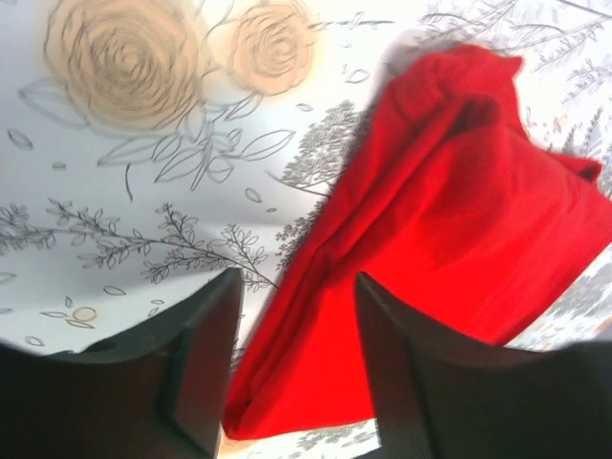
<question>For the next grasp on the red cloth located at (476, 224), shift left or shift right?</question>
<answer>right</answer>
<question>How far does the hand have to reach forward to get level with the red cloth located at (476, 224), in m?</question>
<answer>0.024 meters</answer>
